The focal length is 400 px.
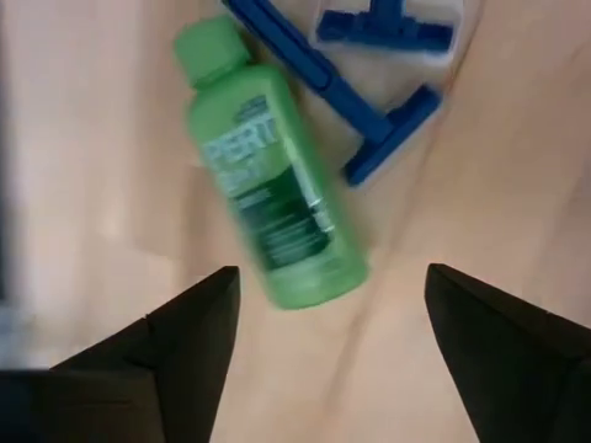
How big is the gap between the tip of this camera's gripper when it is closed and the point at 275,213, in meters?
0.03

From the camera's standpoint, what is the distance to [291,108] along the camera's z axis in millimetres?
124

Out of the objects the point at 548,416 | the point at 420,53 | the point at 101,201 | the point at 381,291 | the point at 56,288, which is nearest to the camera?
the point at 548,416

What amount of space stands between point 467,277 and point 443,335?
1.5 cm

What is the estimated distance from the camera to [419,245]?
144 mm

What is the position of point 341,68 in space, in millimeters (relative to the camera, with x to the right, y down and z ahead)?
(15, -51, 132)

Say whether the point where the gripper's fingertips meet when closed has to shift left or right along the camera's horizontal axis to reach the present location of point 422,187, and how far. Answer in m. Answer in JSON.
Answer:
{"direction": "right", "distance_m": 0.031}

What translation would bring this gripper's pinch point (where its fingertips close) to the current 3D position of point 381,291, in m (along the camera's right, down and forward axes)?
(0.020, 0.009, 0.045)

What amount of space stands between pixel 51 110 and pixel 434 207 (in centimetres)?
16.0

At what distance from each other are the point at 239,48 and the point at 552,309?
0.14 m

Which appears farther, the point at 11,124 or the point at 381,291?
the point at 11,124

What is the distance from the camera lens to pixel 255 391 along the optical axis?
0.19 metres

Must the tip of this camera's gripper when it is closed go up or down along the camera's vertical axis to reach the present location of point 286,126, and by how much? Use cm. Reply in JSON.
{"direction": "up", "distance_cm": 4.7}

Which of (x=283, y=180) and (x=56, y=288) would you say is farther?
(x=56, y=288)

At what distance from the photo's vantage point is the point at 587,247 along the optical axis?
0.13 metres

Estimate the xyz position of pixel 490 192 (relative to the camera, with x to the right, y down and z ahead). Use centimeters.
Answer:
(6.5, -1.0, 13.2)

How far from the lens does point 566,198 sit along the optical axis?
0.13 meters

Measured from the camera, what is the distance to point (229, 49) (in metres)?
0.12

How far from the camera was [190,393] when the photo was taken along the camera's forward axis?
7.2 cm

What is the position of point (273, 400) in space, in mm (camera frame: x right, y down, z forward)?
(-10, 84, 187)

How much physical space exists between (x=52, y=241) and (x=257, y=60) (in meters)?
0.14

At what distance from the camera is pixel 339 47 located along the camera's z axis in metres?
0.13

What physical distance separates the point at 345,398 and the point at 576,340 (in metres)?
0.13

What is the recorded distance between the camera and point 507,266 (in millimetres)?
138

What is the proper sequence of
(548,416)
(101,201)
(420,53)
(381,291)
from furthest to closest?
(101,201) → (381,291) → (420,53) → (548,416)

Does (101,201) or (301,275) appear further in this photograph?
(101,201)

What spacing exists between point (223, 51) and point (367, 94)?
0.05 m
